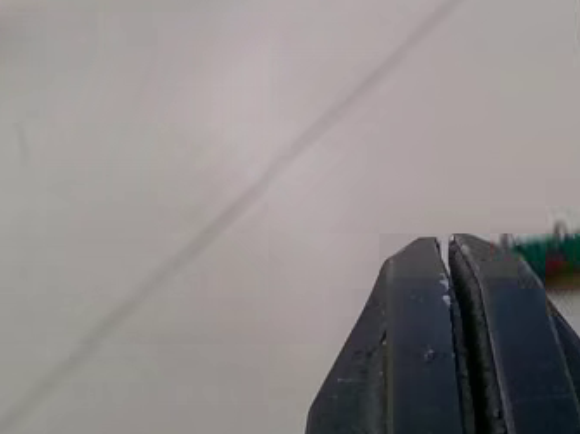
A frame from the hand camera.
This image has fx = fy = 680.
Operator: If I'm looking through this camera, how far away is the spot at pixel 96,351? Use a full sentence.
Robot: The estimated depth of the spot at pixel 96,351 from the camera is 0.275 metres.
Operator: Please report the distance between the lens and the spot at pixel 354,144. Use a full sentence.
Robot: In this image, the depth of the spot at pixel 354,144 is roughly 0.364 metres.
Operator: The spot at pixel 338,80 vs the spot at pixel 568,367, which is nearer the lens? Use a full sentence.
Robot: The spot at pixel 338,80 and the spot at pixel 568,367 differ in depth, and the closer of them is the spot at pixel 568,367.
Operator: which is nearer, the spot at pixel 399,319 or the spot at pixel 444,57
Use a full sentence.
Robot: Of the spot at pixel 399,319 and the spot at pixel 444,57, the lower depth value goes to the spot at pixel 399,319.
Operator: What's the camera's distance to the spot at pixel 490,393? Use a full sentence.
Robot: Measured from the camera, the spot at pixel 490,393 is 0.062 metres away.
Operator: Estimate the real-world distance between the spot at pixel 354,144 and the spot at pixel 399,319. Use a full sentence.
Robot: Measured in 3D, the distance from the spot at pixel 354,144 to the spot at pixel 399,319 is 0.298 metres.
